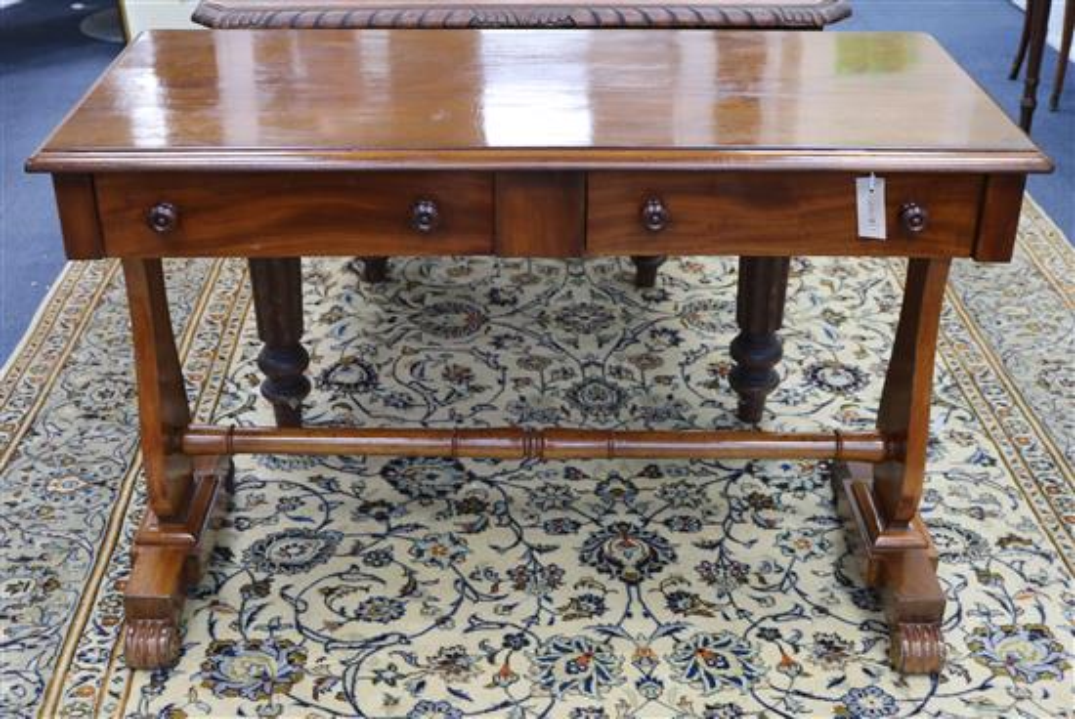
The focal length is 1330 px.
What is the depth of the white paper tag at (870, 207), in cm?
166.3
